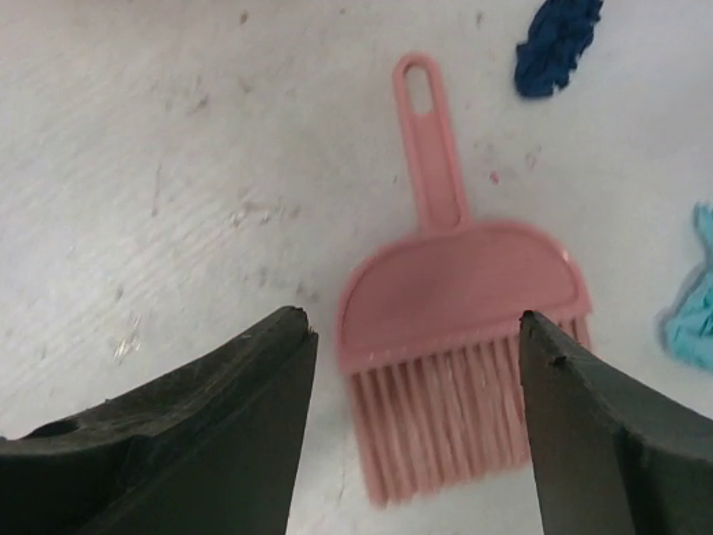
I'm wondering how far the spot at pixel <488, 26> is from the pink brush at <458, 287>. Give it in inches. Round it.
5in
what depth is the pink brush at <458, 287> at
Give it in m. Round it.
0.27m
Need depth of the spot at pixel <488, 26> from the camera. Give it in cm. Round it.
27cm
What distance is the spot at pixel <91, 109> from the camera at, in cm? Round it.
26cm
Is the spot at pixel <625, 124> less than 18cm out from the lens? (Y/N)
N
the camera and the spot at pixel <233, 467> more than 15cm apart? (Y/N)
N
